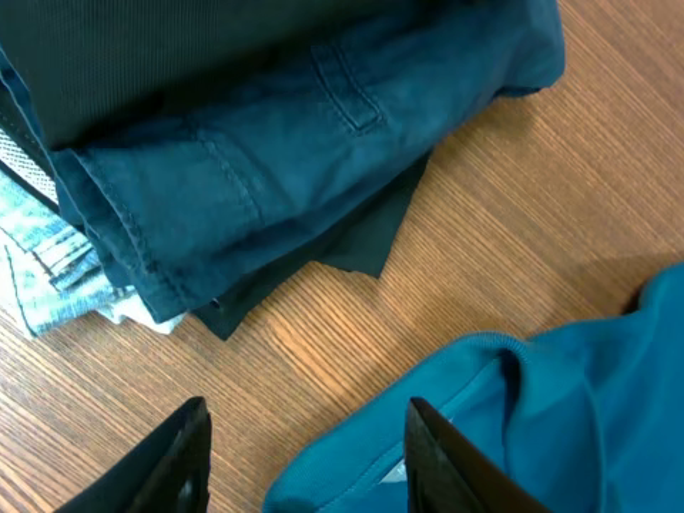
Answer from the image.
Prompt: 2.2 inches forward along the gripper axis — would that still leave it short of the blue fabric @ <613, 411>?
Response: Yes

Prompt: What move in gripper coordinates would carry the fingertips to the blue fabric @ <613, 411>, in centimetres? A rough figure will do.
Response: Move 17 centimetres right, 12 centimetres down and 12 centimetres forward.

